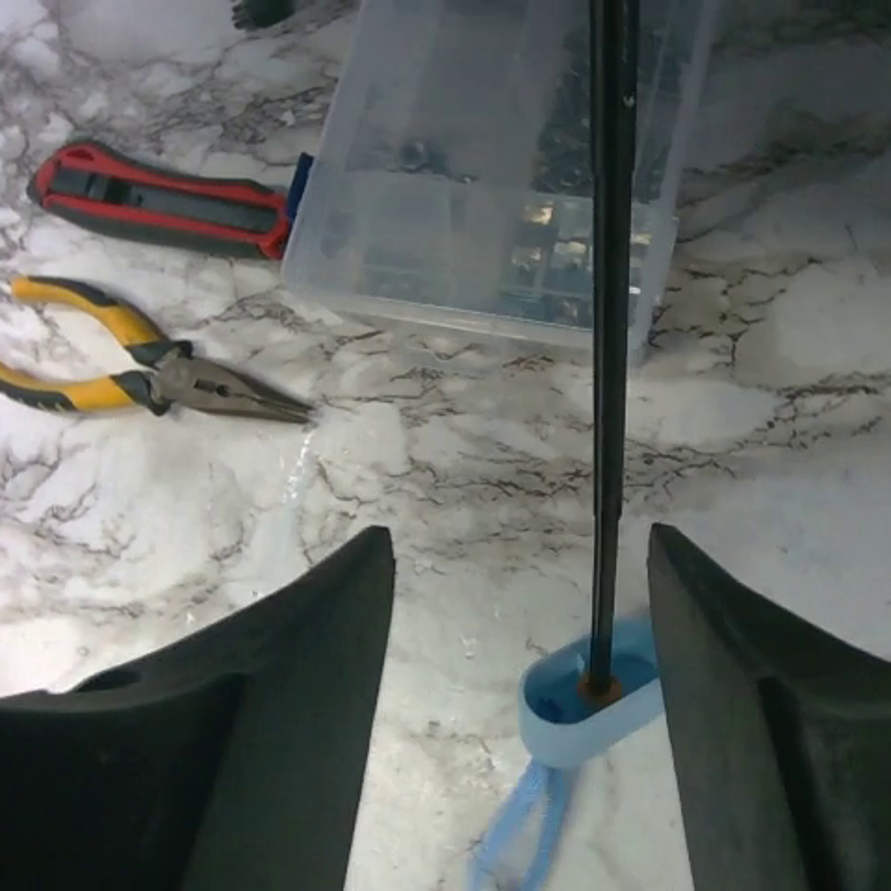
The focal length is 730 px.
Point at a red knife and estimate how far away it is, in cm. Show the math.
Position in the image: (116, 195)
Edges: (150, 243), (169, 169)
Apparent span = √((169 − 150)² + (243 − 169)²) = 76 px
Real span ≈ 3.4 cm
Distance = focal length × real span ÷ apparent span = 730 × 3.4 ÷ 76 = 32.7 cm
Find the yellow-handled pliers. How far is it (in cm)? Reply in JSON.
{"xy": [203, 385], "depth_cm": 30.1}
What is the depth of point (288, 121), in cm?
33.2
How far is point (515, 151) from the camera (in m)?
0.298
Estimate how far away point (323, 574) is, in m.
0.117
